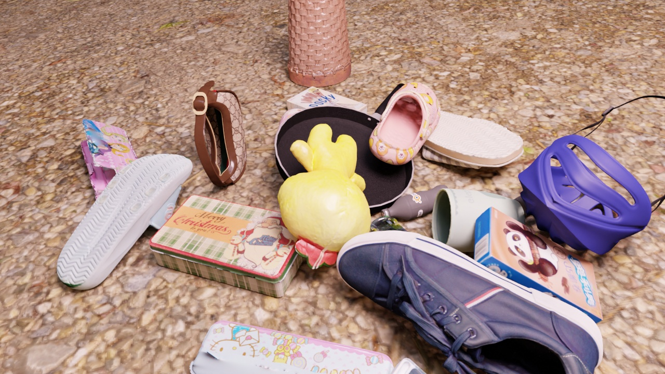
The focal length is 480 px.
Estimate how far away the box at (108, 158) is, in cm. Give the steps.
Edge pixels: (83, 119), (103, 190)
Actual size across the line of sight ≈ 12.7 cm
Size in the image = sqrt((103 - 83)^2 + (190 - 119)^2) = 74 px
Distance = focal length * actual size / size in the image = 480 * 12.7 / 74 = 82.4 cm
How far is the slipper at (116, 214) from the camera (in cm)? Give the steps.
Edge pixels: (169, 154), (65, 283)
Actual size across the line of sight ≈ 24.5 cm
Size in the image = sqrt((169 - 65)^2 + (283 - 154)^2) = 166 px
Distance = focal length * actual size / size in the image = 480 * 24.5 / 166 = 70.8 cm
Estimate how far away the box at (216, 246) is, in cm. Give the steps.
Edge pixels: (162, 226), (301, 264)
Actual size across the line of sight ≈ 20.0 cm
Size in the image = sqrt((301 - 162)^2 + (264 - 226)^2) = 144 px
Distance = focal length * actual size / size in the image = 480 * 20.0 / 144 = 66.7 cm
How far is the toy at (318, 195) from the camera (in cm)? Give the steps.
Edge pixels: (302, 139), (330, 265)
Actual size across the line of sight ≈ 17.1 cm
Size in the image = sqrt((330 - 302)^2 + (265 - 139)^2) = 129 px
Distance = focal length * actual size / size in the image = 480 * 17.1 / 129 = 63.6 cm
